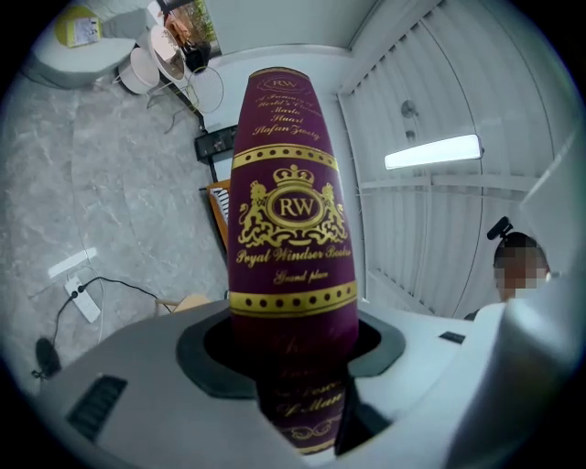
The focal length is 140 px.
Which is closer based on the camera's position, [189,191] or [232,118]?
[189,191]

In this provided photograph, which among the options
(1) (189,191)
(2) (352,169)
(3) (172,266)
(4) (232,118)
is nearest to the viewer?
(3) (172,266)

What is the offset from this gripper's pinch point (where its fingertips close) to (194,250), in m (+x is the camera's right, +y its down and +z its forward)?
(-1.163, 0.168, 1.320)

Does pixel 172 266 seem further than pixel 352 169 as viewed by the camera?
No

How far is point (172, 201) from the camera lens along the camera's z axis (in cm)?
118.0

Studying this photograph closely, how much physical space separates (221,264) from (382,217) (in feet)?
9.436

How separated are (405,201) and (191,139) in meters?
3.305

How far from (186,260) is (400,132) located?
10.082ft

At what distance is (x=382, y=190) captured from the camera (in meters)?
2.090

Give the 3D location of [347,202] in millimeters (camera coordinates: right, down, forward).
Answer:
(1089, -575, 2604)

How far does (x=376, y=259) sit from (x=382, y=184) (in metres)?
1.664

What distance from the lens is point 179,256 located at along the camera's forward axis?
45.27 inches

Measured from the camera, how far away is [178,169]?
50.72 inches

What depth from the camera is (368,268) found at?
2.943m

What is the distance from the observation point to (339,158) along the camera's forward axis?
7.681 ft

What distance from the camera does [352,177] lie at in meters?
2.479

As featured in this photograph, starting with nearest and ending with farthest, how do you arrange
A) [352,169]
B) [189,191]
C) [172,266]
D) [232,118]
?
[172,266] → [189,191] → [232,118] → [352,169]

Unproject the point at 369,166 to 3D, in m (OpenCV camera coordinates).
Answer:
(1.416, -1.210, 2.218)

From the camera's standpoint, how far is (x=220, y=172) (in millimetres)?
2158

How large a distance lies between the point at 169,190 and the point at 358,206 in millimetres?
3045

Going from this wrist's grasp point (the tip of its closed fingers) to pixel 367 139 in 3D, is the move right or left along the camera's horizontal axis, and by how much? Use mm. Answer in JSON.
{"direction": "right", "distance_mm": 1323}

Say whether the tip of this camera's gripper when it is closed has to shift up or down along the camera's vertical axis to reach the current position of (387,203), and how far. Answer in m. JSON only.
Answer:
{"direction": "up", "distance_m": 0.530}

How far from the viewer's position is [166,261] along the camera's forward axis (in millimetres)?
965

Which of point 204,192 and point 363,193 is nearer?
point 204,192

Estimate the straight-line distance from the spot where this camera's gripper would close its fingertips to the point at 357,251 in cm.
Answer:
318.0

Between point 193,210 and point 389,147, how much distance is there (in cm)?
290.3

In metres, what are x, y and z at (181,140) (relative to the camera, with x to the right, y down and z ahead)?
(-1.461, -1.208, 1.336)
